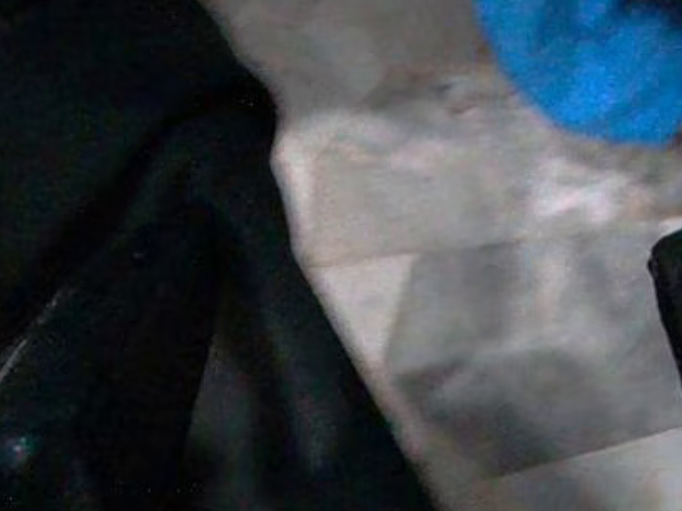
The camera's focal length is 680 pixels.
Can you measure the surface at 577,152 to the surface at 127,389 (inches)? approx. 40.1 inches
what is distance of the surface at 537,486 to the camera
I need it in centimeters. approx. 82.3 centimeters
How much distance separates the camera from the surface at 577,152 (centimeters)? approx. 99.8 centimeters
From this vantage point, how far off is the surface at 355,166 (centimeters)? approx. 92.7 centimeters
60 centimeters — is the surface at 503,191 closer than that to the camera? no
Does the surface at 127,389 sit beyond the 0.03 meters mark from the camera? yes
